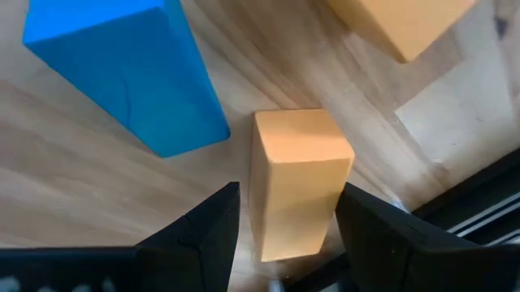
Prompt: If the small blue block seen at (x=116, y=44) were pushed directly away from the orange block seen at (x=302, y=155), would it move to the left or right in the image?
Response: left

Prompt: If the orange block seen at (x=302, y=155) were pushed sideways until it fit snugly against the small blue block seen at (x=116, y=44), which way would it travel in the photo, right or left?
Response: left

